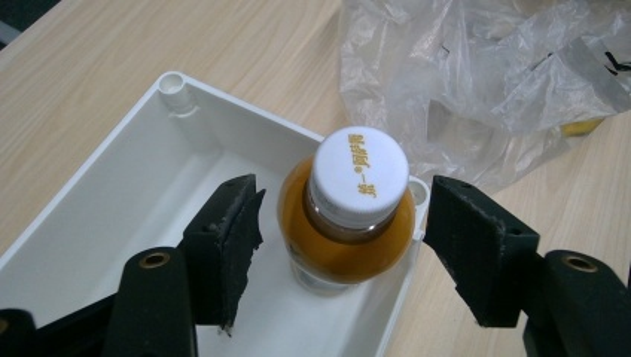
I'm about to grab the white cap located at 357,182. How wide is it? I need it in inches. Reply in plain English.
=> In reality, the white cap located at 357,182 is 1.1in wide.
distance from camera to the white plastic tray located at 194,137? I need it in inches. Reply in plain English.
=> The white plastic tray located at 194,137 sits 10.3in from the camera.
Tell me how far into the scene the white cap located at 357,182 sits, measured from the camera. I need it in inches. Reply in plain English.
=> From the look of it, the white cap located at 357,182 is 3.7in from the camera.
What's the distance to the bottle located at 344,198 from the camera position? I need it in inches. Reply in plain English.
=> Along the camera's viewing axis, the bottle located at 344,198 is 3.7in out.
